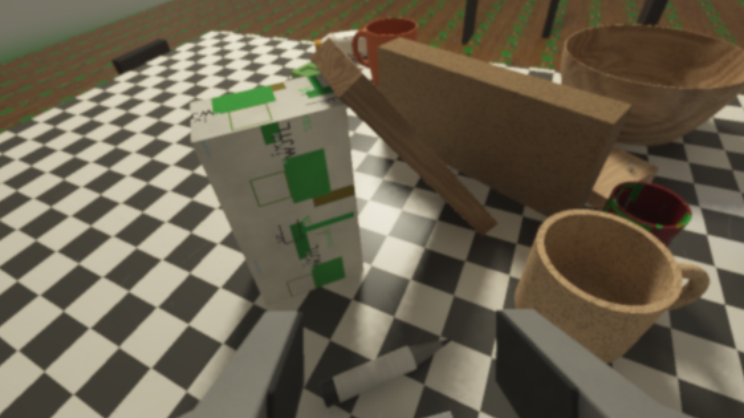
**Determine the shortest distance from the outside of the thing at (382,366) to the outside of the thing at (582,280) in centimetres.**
5.7 centimeters

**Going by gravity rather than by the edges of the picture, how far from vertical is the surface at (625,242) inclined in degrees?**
0 degrees

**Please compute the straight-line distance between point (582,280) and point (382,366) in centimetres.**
17.5 centimeters

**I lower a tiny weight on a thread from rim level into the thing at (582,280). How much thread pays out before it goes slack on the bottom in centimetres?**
6.6 centimeters

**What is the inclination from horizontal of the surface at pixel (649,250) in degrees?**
89 degrees

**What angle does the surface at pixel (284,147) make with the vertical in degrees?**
0 degrees

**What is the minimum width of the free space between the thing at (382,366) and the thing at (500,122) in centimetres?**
16.3 centimeters

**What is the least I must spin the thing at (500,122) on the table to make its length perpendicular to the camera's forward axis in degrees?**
46 degrees

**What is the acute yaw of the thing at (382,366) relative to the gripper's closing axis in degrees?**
20 degrees

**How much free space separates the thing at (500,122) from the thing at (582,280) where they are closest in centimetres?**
4.8 centimeters

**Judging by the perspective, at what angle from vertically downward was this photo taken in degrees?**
44 degrees

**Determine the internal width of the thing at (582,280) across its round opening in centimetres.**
7.0 centimeters

